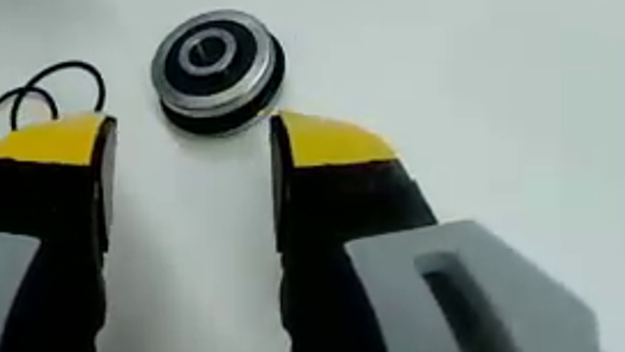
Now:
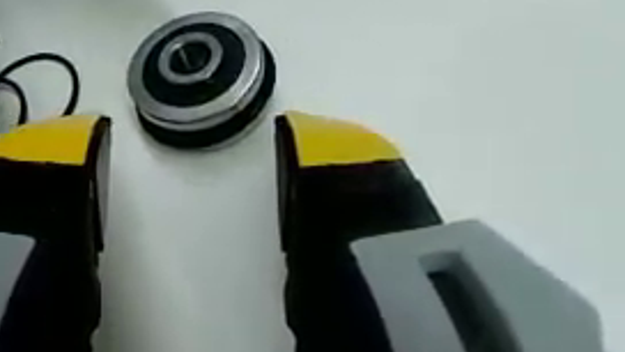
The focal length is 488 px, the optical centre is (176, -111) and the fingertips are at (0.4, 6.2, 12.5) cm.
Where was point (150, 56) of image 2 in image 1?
[171, 51]
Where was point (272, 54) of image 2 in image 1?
[281, 46]
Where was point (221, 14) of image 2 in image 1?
[234, 12]
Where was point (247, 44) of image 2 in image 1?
[258, 38]
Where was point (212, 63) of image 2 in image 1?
[227, 56]
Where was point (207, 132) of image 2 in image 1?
[223, 118]
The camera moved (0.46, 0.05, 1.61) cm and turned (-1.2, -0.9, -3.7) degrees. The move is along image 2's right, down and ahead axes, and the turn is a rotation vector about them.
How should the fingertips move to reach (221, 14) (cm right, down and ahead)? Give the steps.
In image 1: (234, 12)
Lens distortion: too large to triangulate
Estimated depth: about 14.9 cm
Right of the camera = (x - centre x) * depth / focal length = (221 - 176) * 14.9 / 488 = 1.4 cm
Down from the camera = (y - centre y) * depth / focal length = (14 - (-111)) * 14.9 / 488 = 3.8 cm
Offset = (right, down, depth) - fingertips = (1.4, 3.8, 14.9) - (0.4, 6.2, 12.5) = (1.0, -2.4, 2.4) cm
Is that point where the fingertips would close? no
